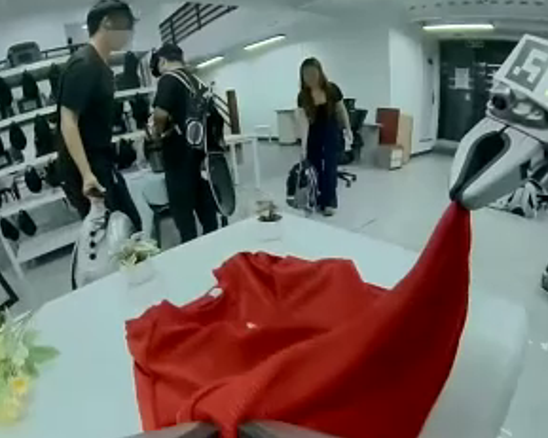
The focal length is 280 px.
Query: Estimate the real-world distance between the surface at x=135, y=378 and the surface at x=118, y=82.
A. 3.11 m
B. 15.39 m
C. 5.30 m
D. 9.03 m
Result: A
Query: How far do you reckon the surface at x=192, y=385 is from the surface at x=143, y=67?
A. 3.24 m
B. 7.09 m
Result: A
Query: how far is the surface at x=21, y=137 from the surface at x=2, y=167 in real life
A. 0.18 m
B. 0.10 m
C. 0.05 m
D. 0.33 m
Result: D
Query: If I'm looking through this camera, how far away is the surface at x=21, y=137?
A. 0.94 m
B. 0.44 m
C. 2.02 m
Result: C
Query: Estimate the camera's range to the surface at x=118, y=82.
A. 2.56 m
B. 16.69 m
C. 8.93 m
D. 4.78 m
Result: A
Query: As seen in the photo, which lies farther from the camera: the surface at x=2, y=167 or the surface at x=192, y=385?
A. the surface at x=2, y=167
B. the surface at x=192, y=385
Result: A
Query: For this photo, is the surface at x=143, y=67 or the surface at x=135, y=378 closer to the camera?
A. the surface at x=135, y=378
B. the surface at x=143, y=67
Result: A
